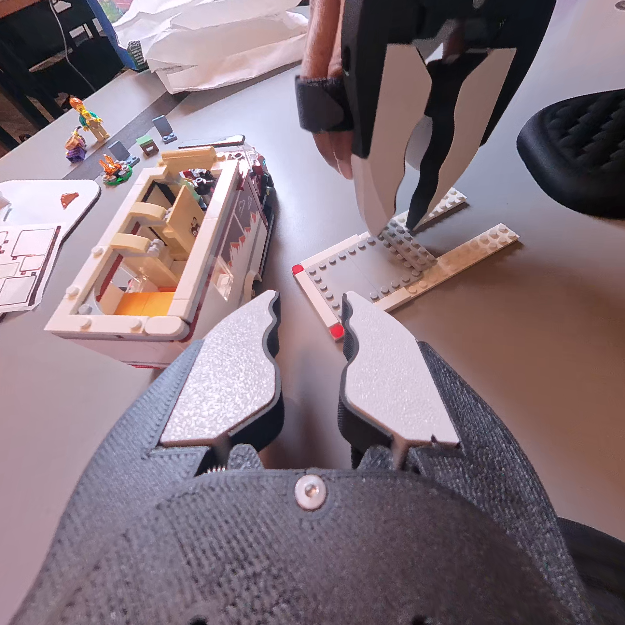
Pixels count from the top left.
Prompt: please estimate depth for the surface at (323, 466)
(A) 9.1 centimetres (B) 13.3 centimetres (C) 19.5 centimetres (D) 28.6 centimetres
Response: (B)

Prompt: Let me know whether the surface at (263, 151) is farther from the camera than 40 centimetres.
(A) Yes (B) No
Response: (B)

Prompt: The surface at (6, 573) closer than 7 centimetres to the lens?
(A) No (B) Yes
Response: (A)

